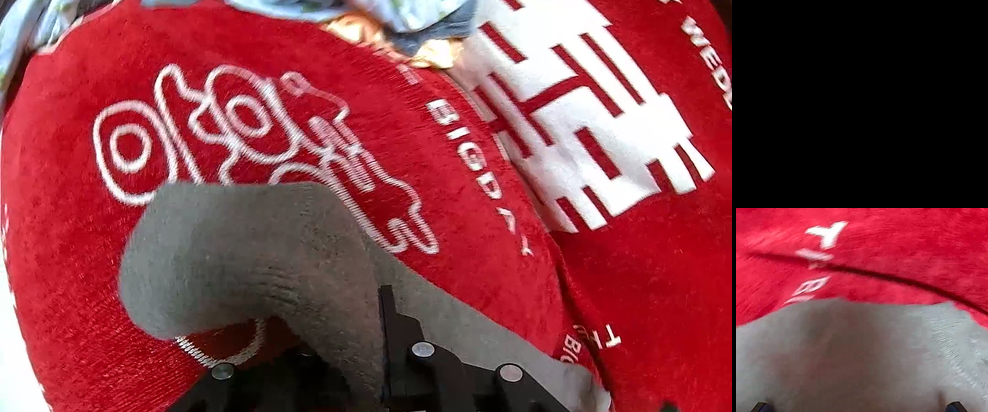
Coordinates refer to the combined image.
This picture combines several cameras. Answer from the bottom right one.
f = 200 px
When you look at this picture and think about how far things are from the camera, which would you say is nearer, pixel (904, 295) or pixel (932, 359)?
pixel (932, 359)

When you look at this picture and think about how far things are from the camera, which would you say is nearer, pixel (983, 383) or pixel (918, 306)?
pixel (983, 383)

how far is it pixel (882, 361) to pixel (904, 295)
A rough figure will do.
0.06 m

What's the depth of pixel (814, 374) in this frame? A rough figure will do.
0.12 m

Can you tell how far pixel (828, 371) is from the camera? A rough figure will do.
0.12 m

